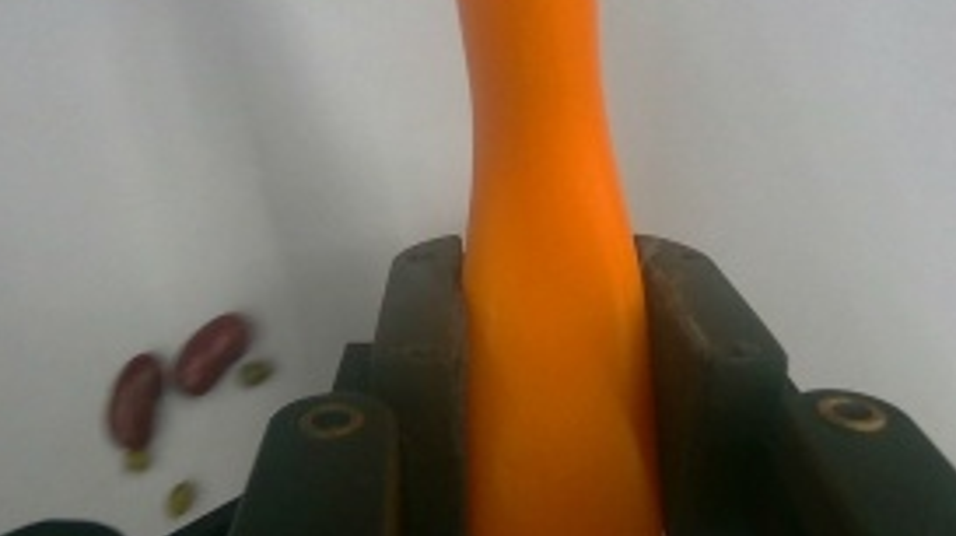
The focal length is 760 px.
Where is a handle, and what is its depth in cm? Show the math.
Pixel: (544, 418)
Opposite edges: (466, 316), (645, 307)
Size in pixels = sqrt((645 - 466)^2 + (316 - 307)^2) = 179 px
Physical size ≈ 2.0 cm
Depth = focal length * physical size / size in pixels = 760 * 2.0 / 179 = 8.5 cm
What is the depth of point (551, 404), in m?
0.08
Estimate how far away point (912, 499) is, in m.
0.06
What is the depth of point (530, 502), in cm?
7.8
